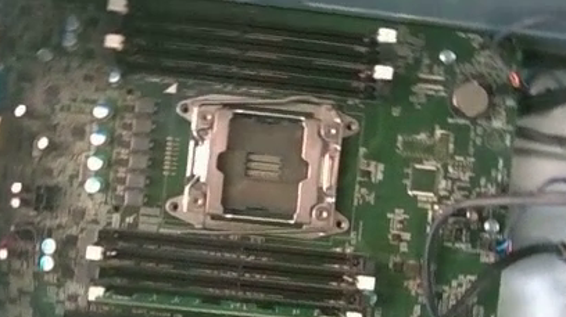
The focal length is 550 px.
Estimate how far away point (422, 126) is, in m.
0.32
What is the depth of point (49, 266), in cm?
30.2
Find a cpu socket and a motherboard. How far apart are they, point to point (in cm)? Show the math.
Cpu socket: at (262, 157), depth ≈ 31.2 cm
Motherboard: at (226, 175), depth ≈ 31.0 cm
Difference across the image ≈ 2.3 cm
Depth difference = 31.2 - 31.0 = 0.2 cm
Total distance = sqrt(difference across the image^2 + depth difference^2) = sqrt(2.3^2 + 0.2^2) = 2.3 cm
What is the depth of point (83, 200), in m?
0.31
